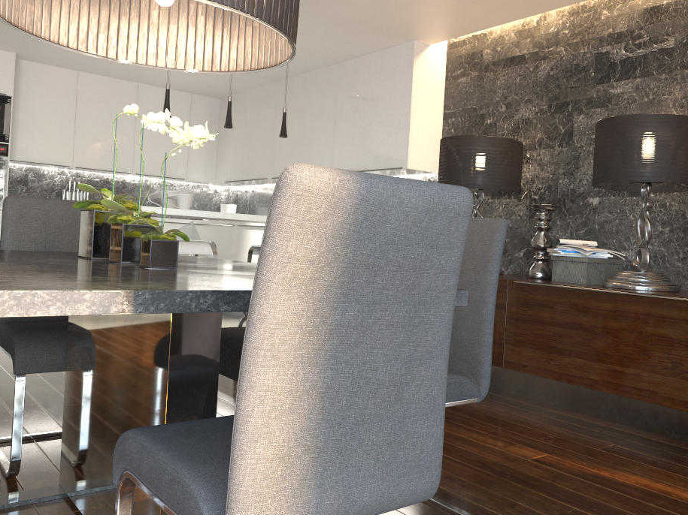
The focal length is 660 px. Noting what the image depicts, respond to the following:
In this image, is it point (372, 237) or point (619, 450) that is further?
point (619, 450)

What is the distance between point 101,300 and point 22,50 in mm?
6527

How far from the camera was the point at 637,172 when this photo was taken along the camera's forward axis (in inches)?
130

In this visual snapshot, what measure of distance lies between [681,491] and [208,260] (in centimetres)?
196

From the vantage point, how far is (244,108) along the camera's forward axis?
7696 mm

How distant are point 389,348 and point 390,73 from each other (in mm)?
4736

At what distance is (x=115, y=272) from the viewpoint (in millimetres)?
1551

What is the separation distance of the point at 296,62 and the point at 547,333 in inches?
150

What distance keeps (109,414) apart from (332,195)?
1243 mm

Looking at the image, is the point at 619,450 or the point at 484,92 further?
the point at 484,92

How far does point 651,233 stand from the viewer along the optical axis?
3492 millimetres

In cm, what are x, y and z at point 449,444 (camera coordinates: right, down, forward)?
(46, 82, 286)

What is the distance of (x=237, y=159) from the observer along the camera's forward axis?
25.6 ft

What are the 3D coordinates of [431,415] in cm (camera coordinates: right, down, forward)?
(15, 27, 114)

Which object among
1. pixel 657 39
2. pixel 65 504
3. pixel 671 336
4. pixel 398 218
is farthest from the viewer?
pixel 657 39

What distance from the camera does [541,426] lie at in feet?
10.5

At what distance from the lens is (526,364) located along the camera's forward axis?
148 inches

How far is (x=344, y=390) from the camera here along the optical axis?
1.02 m

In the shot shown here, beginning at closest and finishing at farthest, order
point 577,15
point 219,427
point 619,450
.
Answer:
point 219,427 < point 619,450 < point 577,15

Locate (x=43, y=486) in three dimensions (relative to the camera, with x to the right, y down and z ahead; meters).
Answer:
(-0.97, 0.75, 2.31)

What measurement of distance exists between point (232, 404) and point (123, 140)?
16.5 feet

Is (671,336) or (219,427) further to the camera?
(671,336)

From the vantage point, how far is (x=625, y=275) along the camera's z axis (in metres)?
3.49
